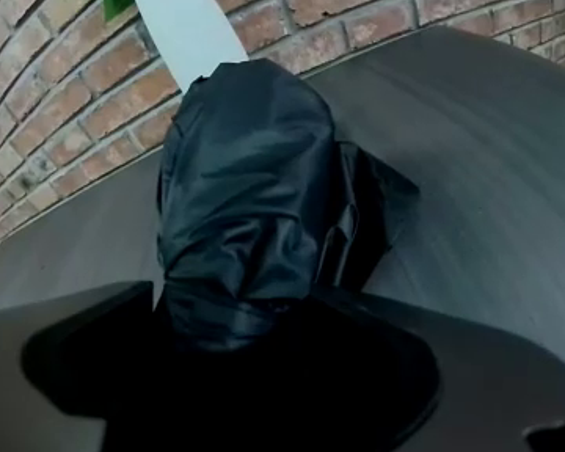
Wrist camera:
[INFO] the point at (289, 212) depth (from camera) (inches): 3.6
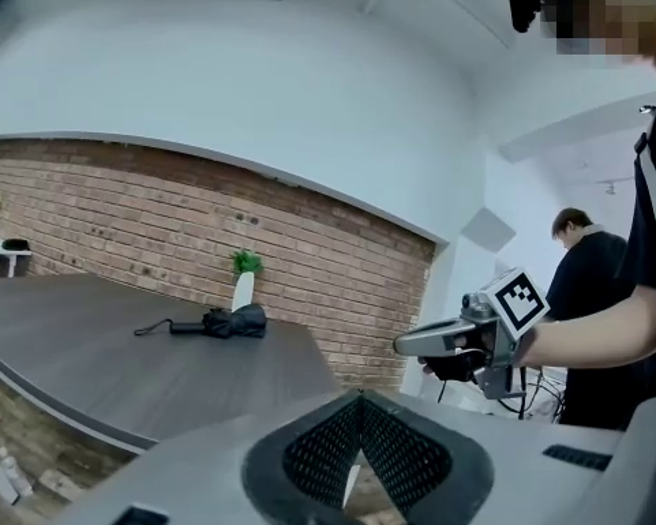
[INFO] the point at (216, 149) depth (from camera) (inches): 33.2
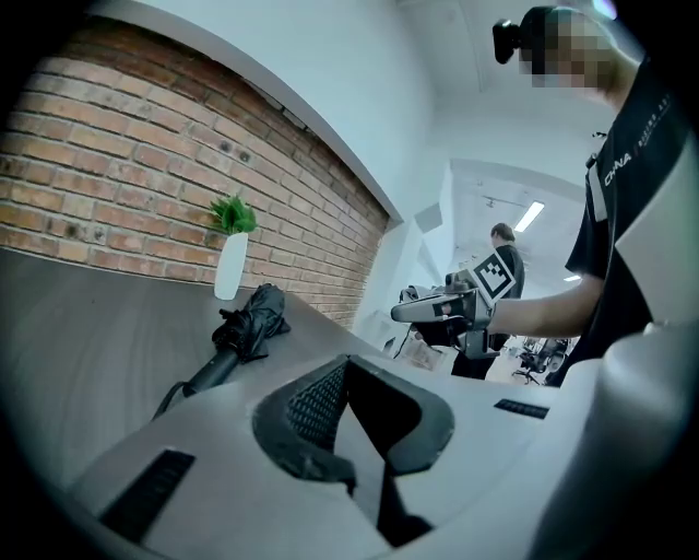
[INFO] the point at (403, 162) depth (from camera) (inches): 37.4
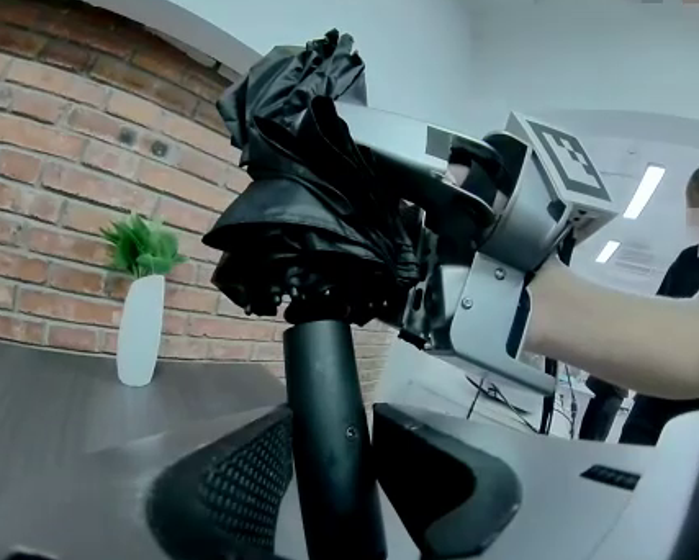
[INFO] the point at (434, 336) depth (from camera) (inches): 4.4
